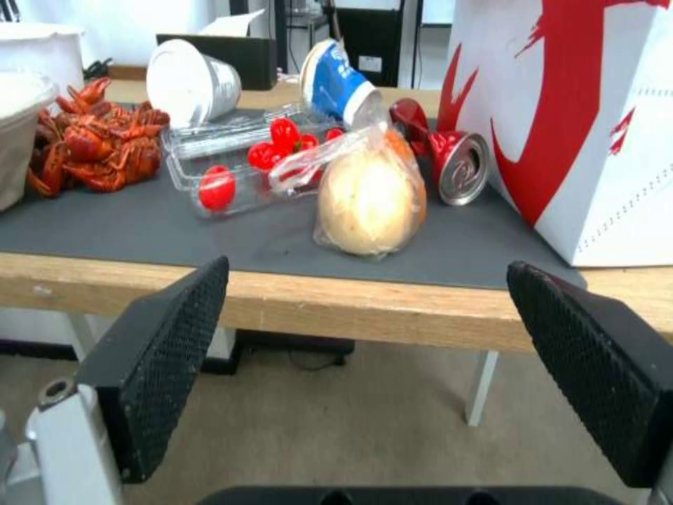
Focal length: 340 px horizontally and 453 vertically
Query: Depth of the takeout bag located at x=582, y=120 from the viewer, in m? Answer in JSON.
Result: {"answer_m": 0.231}
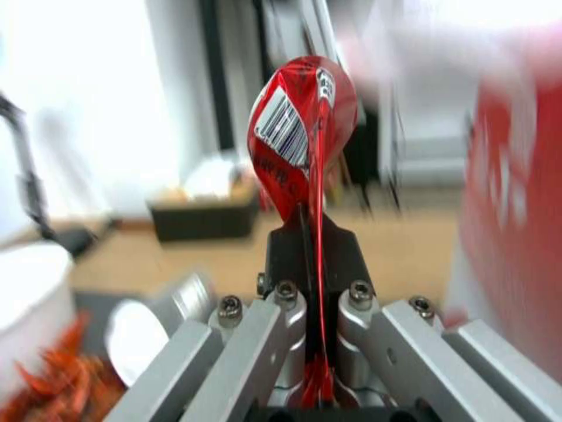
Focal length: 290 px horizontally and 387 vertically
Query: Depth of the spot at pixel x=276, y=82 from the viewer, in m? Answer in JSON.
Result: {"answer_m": 0.134}
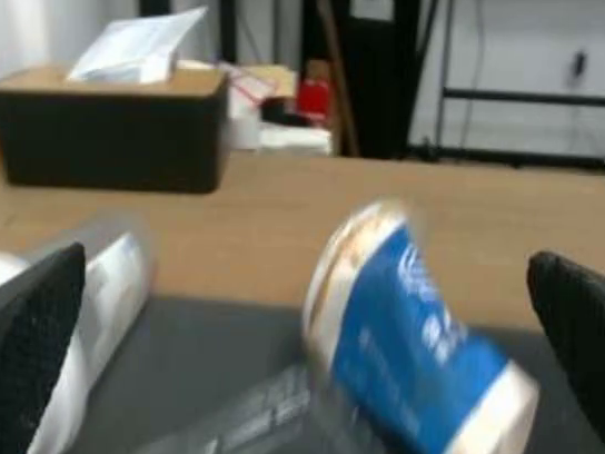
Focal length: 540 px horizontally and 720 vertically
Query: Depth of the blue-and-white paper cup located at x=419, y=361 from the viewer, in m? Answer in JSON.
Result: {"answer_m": 0.263}
